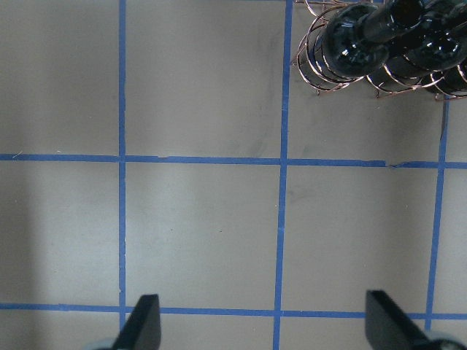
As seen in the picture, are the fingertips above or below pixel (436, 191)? The fingertips appear below pixel (436, 191) in the picture.
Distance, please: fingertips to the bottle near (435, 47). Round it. I'd put it at 31 centimetres.
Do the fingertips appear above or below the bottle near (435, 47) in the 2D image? The fingertips appear below the bottle near (435, 47) in the 2D image.
